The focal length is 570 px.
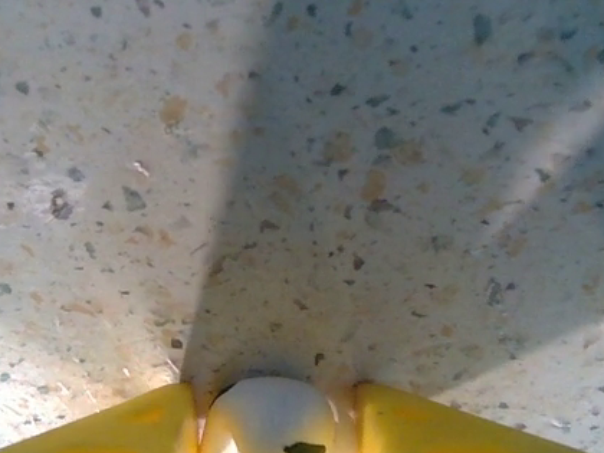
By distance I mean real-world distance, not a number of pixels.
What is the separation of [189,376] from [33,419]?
0.030 metres

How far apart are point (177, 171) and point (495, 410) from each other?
65mm

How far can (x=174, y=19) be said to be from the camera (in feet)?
0.195

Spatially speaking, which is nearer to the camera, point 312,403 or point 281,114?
point 281,114

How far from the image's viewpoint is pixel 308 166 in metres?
0.070

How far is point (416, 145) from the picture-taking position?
2.71 inches

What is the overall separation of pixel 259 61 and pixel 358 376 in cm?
5.2

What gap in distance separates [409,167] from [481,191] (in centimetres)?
1.0

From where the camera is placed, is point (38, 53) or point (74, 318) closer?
point (38, 53)

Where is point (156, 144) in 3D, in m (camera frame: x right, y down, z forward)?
(-0.018, -0.010, 0.068)

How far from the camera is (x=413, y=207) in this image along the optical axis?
0.074 meters

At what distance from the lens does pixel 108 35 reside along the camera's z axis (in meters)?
0.060

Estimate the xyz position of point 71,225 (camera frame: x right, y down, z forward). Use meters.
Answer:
(-0.031, 0.000, 0.074)

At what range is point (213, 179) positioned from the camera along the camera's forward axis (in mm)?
70

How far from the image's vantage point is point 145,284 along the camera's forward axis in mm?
79

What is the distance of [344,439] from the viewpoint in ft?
0.304

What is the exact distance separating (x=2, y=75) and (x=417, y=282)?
6.0 cm

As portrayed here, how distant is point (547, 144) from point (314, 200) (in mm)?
29

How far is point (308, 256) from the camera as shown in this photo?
0.077 metres

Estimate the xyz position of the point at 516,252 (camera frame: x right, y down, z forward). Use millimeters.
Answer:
(29, 3, 78)

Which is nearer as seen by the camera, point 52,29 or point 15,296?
point 52,29
